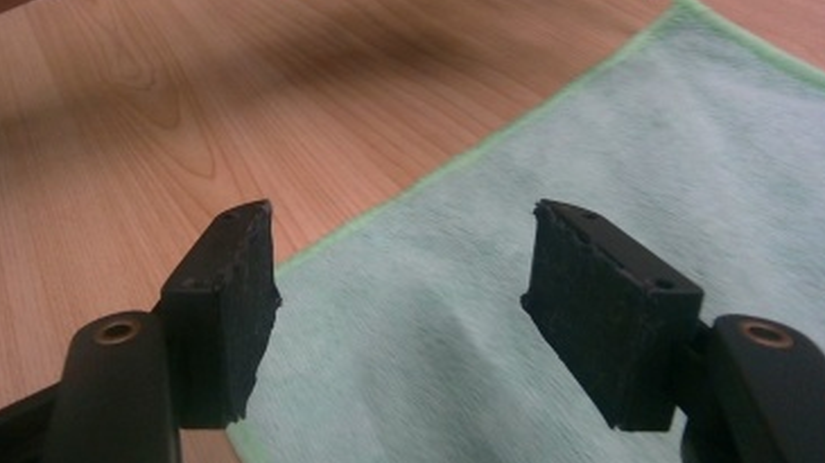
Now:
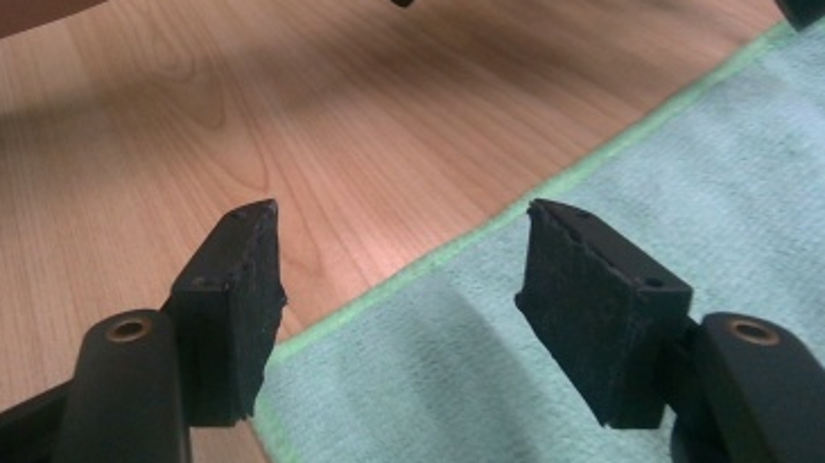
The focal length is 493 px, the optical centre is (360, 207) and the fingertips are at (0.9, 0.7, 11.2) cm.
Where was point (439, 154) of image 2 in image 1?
[365, 141]
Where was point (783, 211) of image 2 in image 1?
[643, 170]
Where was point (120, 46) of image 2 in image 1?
[88, 61]
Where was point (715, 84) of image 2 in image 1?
[604, 71]
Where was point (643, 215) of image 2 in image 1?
[530, 181]
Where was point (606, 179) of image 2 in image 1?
[503, 153]
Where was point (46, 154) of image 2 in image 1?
[19, 157]
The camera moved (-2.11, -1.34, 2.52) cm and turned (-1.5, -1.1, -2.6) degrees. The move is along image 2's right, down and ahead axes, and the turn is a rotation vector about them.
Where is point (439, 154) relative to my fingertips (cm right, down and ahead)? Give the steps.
In image 1: (365, 141)
Lens distortion: small
Corrected for the turn = (365, 141) rotated by (1.5, 1.1, 2.6) degrees = (378, 128)
Shift in x = 378 − 439 = -61 px
Pixels from centre = 378 − 360 = 18 px
Depth = (focal length × move right − pixels from centre × move ahead) ÷ shift = (493 × (-2.11) − 18 × 2.52) ÷ (-61) = (-1040.23 − 45.36) ÷ (-61) = -1085.59 ÷ (-61) = 17.8 cm
Right of the camera = (x − centre x) × depth ÷ focal length = (439 − 360) × 17.8 ÷ 493 = 2.9 cm
Down from the camera = (y − centre y) × depth ÷ focal length = (154 − 207) × 17.8 ÷ 493 = -1.9 cm
Offset = (right, down, depth) − fingertips = (2.9, -1.9, 17.8) − (0.9, 0.7, 11.2) = (2.0, -2.6, 6.6) cm
Would closing now pinch that exact spot? no
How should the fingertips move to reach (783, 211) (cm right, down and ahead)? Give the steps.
In image 1: (643, 170)
Lens distortion: small
Corrected for the turn = (643, 170) rotated by (1.5, 1.1, 2.6) degrees = (658, 170)
Shift in x = 658 − 783 = -125 px
Pixels from centre = 658 − 360 = 298 px
Depth = (focal length × move right − pixels from centre × move ahead) ÷ shift = (493 × (-2.11) − 298 × 2.52) ÷ (-125) = (-1040.23 − 750.96) ÷ (-125) = -1791.19 ÷ (-125) = 14.3 cm
Right of the camera = (x − centre x) × depth ÷ focal length = (783 − 360) × 14.3 ÷ 493 = 12.3 cm
Down from the camera = (y − centre y) × depth ÷ focal length = (211 − 207) × 14.3 ÷ 493 = 0.1 cm
Offset = (right, down, depth) − fingertips = (12.3, 0.1, 14.3) − (0.9, 0.7, 11.2) = (11.4, -0.6, 3.1) cm
Would closing now pinch that exact spot? no
